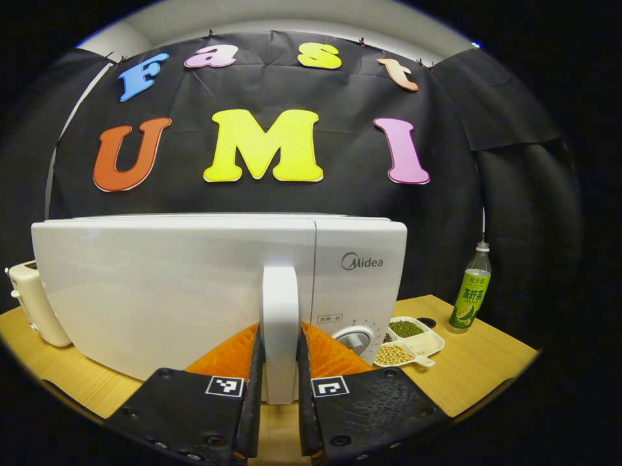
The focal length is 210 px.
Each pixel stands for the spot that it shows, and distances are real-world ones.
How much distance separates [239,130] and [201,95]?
0.24m

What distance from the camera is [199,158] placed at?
0.50 metres

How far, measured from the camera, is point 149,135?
0.44 meters

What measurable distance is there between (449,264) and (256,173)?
729 mm

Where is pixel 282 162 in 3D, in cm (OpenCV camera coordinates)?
(-7.6, -22.5, 54.8)

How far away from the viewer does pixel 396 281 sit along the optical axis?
145 millimetres

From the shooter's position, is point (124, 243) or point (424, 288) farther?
point (424, 288)

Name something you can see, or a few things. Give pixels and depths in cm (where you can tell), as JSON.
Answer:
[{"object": "upright door handle", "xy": [280, 324], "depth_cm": 10.4}, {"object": "white microwave oven", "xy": [163, 292], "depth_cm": 11.0}, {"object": "green drink bottle", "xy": [471, 292]}, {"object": "wooden bench", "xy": [474, 373]}, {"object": "cream toaster", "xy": [34, 305]}, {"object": "control dial", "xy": [354, 340], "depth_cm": 13.4}]

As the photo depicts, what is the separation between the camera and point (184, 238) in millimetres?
112

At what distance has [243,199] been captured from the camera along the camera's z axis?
20.99 inches

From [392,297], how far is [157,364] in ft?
0.71

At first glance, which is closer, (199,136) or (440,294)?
(199,136)

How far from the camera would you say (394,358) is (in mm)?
247

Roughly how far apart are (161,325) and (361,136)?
695mm

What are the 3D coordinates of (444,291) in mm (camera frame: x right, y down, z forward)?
(510, 240, 631)

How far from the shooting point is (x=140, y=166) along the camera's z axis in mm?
445

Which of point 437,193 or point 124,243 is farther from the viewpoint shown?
point 437,193

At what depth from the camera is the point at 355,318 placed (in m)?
0.14
